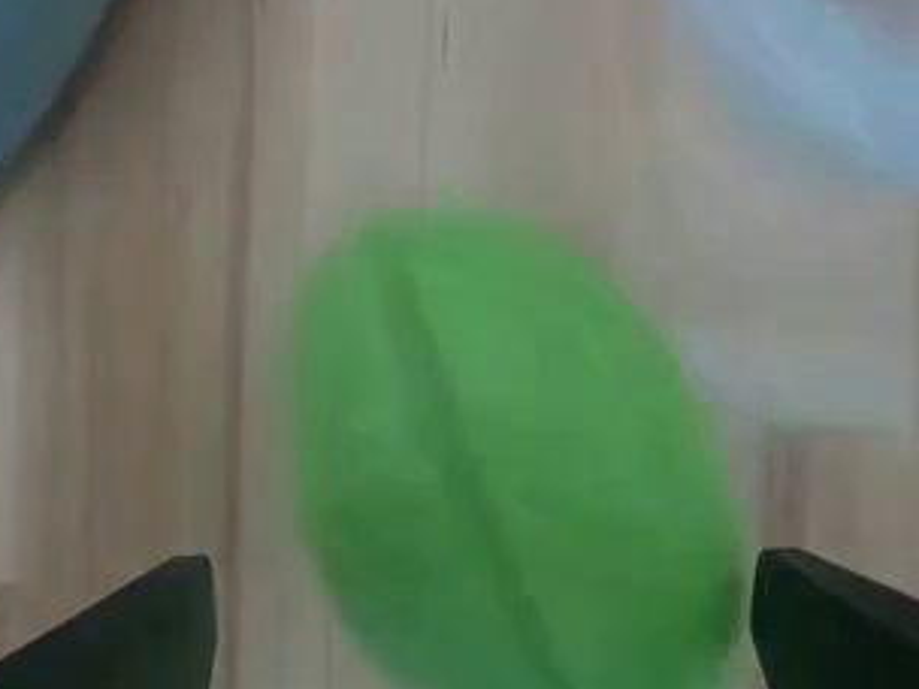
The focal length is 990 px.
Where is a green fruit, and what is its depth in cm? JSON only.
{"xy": [521, 518], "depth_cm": 11.0}
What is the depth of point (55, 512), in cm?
15.0
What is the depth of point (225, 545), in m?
0.148
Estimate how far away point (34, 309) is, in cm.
15.0
